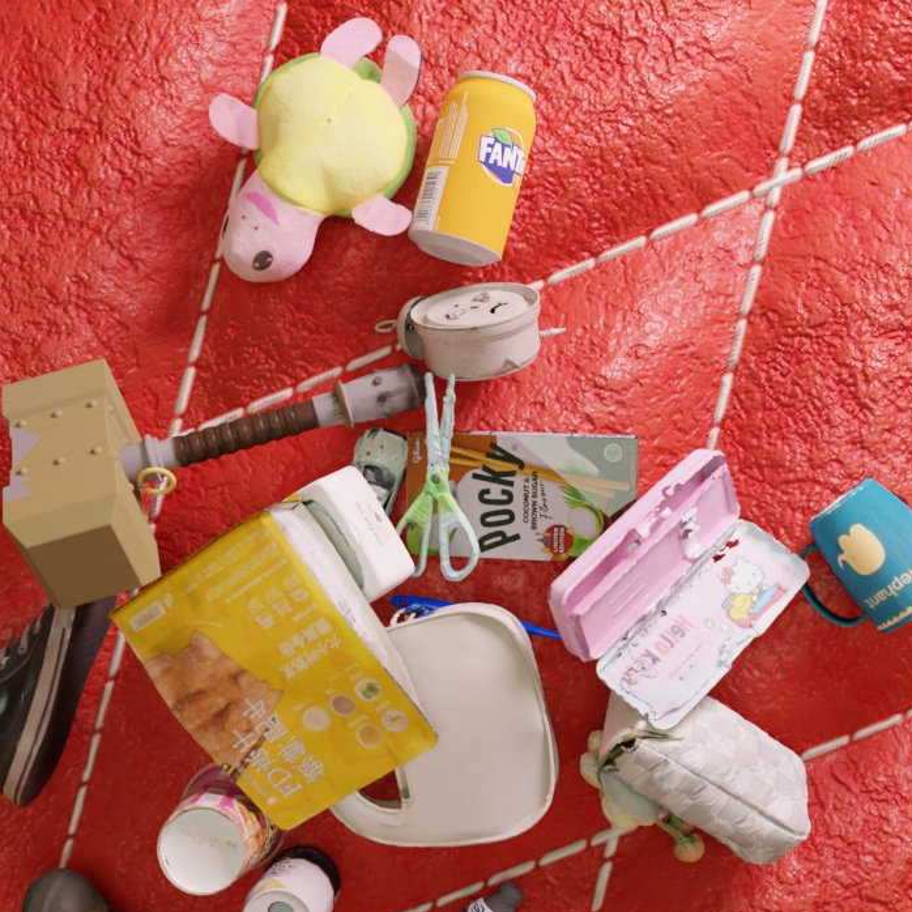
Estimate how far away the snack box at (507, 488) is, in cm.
97.9
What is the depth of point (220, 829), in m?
0.919
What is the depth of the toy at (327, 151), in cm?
98.9
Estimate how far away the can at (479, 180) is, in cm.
98.3
